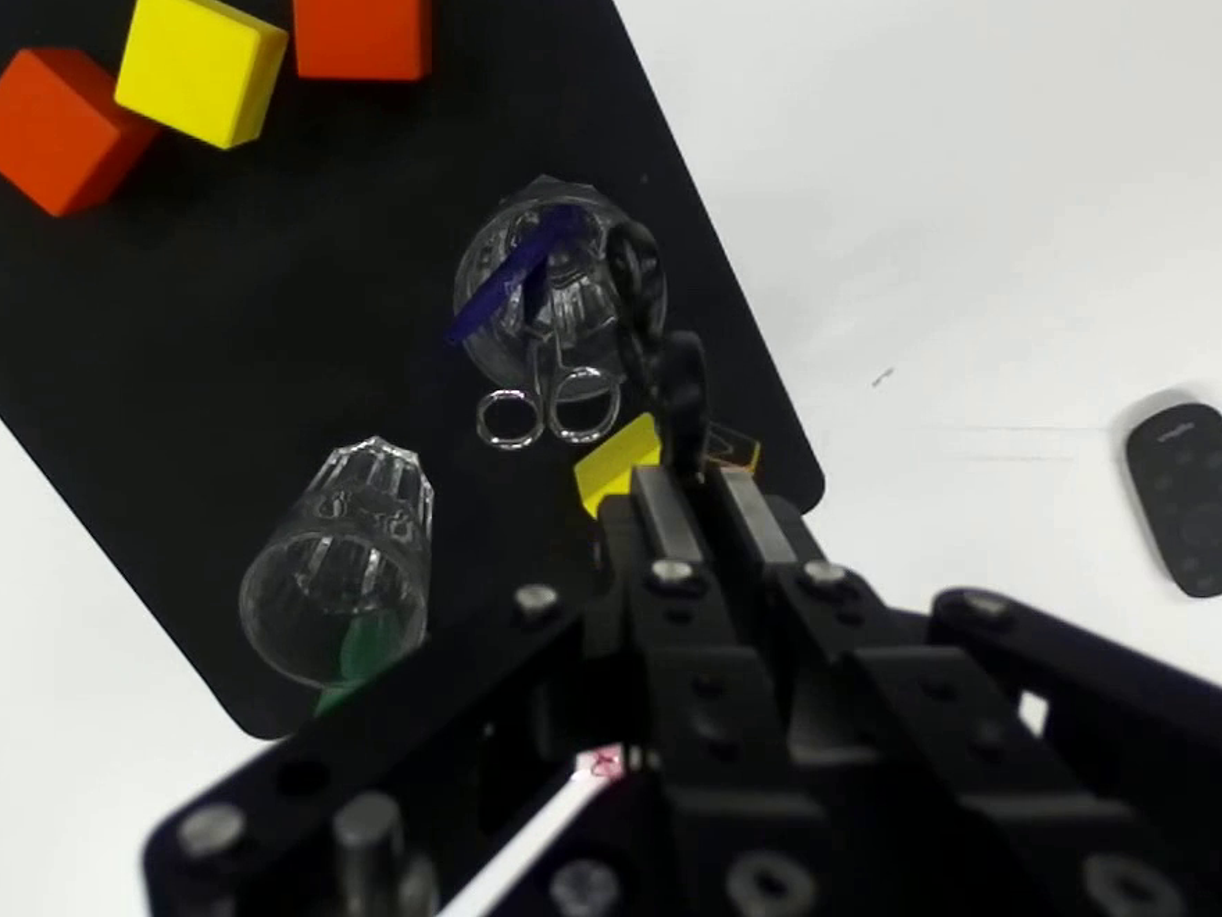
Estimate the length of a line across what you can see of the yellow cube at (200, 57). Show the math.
Physical size ≈ 5.4 cm
Endpoints: (172, 128), (222, 3)
Apparent size = sqrt((222 - 172)^2 + (128 - 3)^2) = 135 px
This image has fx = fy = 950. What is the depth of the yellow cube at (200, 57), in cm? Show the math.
Depth = focal length * physical size / apparent size = 950 * 5.4 / 135 = 38.0 cm
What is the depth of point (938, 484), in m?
0.50
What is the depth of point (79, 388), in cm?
49.3
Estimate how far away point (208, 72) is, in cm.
38.5
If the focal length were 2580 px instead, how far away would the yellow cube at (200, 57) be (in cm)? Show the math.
Depth = focal length * physical size / apparent size = 2580 * 5.4 / 135 = 103.2 cm
